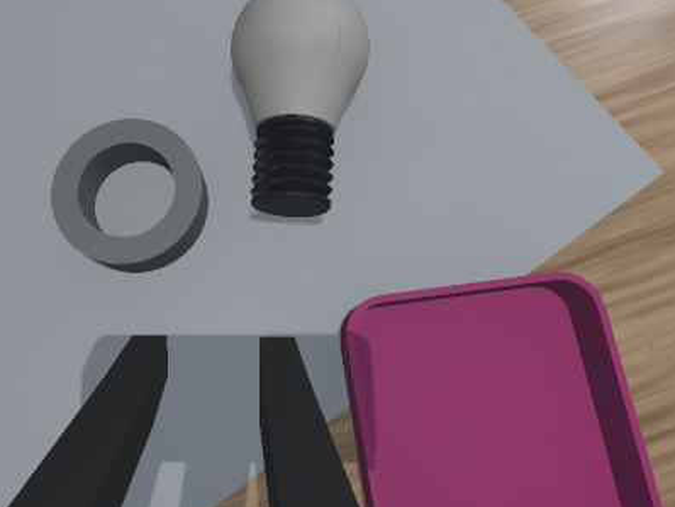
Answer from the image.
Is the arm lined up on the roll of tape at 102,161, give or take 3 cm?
Nope
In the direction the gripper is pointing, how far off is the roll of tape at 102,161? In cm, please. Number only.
6.7
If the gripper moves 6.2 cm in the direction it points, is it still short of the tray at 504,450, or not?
Nope
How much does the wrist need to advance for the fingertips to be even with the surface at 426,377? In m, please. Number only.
0.038
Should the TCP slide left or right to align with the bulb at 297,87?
right
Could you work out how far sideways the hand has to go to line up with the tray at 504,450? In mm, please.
87 right
